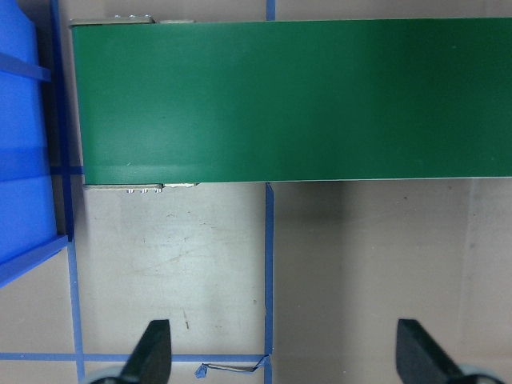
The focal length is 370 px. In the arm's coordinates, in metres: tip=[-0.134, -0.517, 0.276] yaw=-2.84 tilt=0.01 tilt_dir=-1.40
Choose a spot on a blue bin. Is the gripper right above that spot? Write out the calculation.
Blue bin: at (29, 239)
Going straight down, the gripper lands at: (270, 218)
Offset right in the image ≈ -0.251 m
Offset up in the image ≈ -0.006 m
Image right, in the arm's axes = (cos(yaw), sin(yaw)) = (cos(-2.84), sin(-2.84)) = (-0.955, -0.297)
Image up, in the arm's axes = (-sin(yaw), cos(yaw)) = (0.297, -0.955)
Move = offset right × image right + offset up × image up = -0.251 × (-0.955, -0.297) + (-0.006) × (0.297, -0.955) = (0.238, 0.080) m
Target = tip + move = (-0.134, -0.517) + (0.238, 0.080) = (0.104, -0.437) m
Distance to move = √(0.238² + 0.080²) = 0.251 m
Lined up (within 0.02 m)? 0.251 ≥ 0.02, so no
